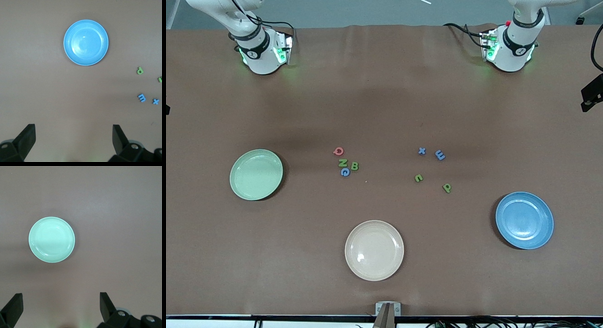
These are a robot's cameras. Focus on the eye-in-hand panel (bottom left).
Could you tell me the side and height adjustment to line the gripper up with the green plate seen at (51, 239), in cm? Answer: left by 6.7 centimetres and up by 4.7 centimetres
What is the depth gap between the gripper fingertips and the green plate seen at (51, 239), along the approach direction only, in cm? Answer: approximately 42.4 centimetres
